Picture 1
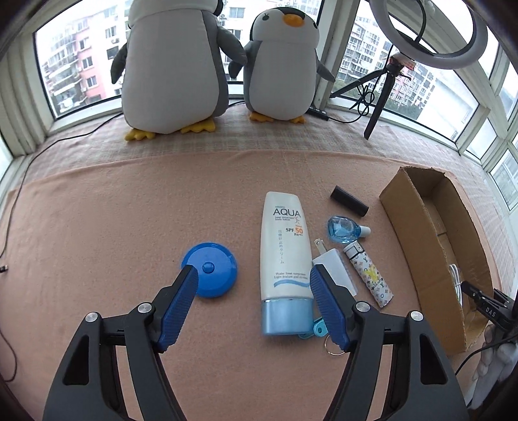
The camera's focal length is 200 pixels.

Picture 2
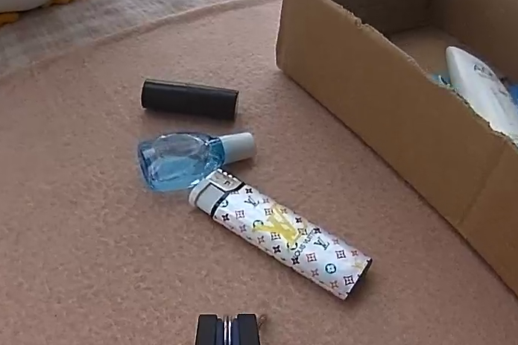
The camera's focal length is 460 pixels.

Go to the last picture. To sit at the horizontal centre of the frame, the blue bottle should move right.
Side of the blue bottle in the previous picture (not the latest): right.
